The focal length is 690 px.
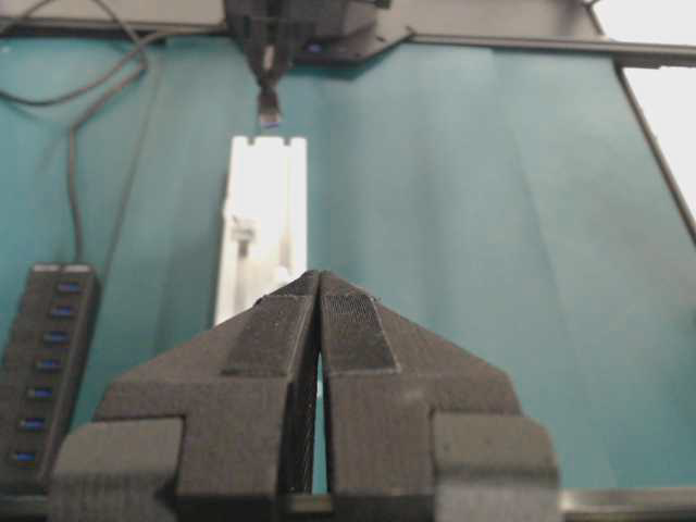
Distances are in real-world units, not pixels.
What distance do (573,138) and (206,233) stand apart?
35.5cm

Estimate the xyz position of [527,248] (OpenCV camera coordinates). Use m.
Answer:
(0.154, -0.008, 0.552)

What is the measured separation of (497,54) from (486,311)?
34.9 cm

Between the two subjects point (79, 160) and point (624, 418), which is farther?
point (79, 160)

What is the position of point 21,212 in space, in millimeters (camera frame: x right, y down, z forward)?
(-250, -36, 551)

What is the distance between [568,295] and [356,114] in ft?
0.847

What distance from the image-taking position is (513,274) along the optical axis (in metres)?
0.534

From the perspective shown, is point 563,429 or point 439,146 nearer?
point 563,429

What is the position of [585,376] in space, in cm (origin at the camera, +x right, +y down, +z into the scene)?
(17.4, 8.2, 47.9)

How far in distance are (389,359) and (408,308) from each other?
41.6 centimetres

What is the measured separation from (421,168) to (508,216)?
88 millimetres

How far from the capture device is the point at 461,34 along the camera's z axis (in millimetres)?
747

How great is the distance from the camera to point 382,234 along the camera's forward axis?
21.79 inches

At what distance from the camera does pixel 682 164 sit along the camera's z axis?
25.20 inches

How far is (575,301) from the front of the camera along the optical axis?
0.522 m

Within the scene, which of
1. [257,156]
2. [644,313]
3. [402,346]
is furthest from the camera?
[257,156]

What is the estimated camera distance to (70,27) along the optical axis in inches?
27.93

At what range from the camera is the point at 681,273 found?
54.8 cm

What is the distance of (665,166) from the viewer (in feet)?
2.083

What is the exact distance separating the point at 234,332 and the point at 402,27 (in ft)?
2.224

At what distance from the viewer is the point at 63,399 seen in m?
0.428

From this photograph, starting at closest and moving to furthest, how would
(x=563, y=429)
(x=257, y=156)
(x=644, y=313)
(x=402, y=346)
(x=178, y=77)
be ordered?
1. (x=402, y=346)
2. (x=563, y=429)
3. (x=644, y=313)
4. (x=257, y=156)
5. (x=178, y=77)

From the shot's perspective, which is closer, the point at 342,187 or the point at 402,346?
the point at 402,346
